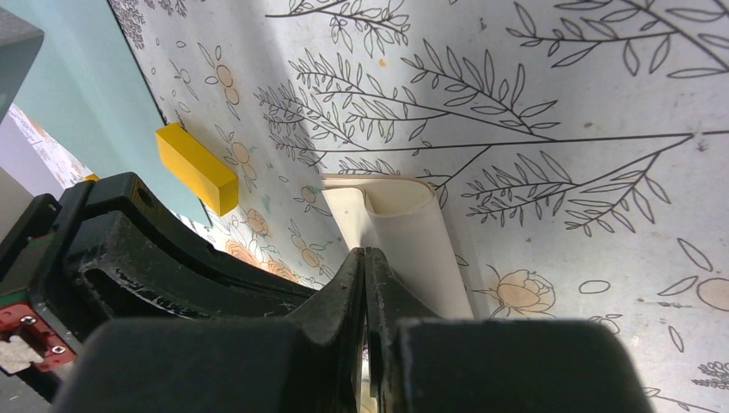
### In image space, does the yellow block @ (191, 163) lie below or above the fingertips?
above

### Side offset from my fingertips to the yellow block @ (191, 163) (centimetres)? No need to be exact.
left 9

